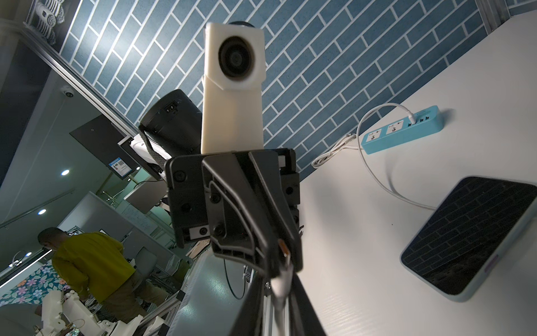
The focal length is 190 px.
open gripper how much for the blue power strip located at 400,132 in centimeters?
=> 5.2
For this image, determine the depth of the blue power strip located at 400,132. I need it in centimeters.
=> 40.9
